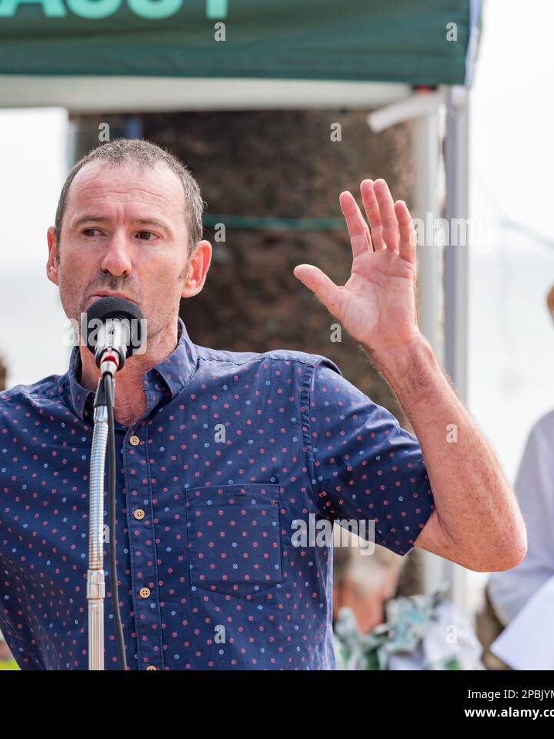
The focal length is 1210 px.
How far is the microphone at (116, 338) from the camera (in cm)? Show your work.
Edge pixels: (114, 296), (114, 370)
Actual span across the line of sight ≈ 11.9 cm
Span in the image = 370 - 296 = 74 px
Distance = focal length * actual span / span in the image = 1210 * 11.9 / 74 = 194.6 cm
